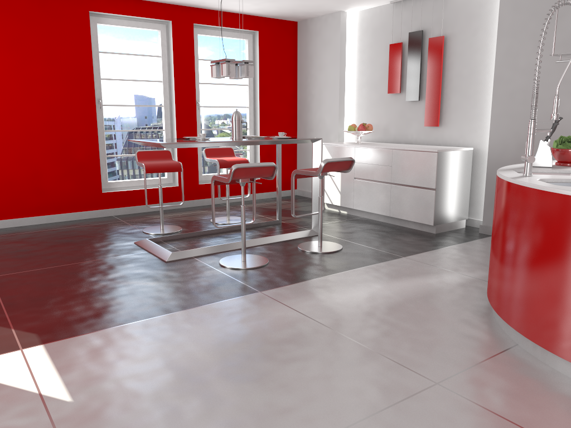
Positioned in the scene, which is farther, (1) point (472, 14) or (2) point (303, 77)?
(2) point (303, 77)

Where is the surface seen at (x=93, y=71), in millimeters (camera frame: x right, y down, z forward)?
(-2281, -1697, 5889)

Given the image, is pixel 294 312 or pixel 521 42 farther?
pixel 521 42

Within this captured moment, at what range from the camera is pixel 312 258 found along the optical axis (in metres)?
4.29

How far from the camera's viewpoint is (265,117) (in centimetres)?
726

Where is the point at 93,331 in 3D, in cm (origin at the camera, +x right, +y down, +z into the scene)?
(-110, 67, 283)

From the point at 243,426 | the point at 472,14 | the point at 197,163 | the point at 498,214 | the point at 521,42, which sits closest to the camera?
the point at 243,426

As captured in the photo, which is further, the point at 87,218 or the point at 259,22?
the point at 259,22

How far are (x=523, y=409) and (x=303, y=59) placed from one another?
6.14m

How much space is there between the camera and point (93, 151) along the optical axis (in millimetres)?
5925

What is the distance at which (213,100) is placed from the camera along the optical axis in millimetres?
6876

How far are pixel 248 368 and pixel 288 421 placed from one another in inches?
18.5

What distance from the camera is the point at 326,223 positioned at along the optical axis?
5.71m

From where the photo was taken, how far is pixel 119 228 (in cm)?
545

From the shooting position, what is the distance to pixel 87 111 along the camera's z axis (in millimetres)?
5814

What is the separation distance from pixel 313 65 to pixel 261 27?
901 mm

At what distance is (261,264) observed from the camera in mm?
4087

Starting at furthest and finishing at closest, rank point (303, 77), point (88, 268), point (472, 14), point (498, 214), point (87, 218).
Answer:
point (303, 77) > point (87, 218) > point (472, 14) > point (88, 268) > point (498, 214)

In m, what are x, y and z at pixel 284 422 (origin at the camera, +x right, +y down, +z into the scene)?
(-0.01, 0.84, 1.99)

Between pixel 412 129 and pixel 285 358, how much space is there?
430 centimetres

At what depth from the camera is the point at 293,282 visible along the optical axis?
368 cm

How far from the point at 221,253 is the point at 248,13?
384 cm

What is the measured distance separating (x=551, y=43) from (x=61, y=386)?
468cm
